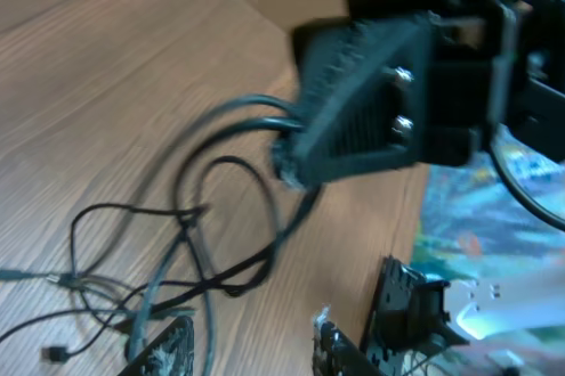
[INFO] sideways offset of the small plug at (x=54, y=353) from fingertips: left 23.3 cm
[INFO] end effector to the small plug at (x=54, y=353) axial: 23.0 cm
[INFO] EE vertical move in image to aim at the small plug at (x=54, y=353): down
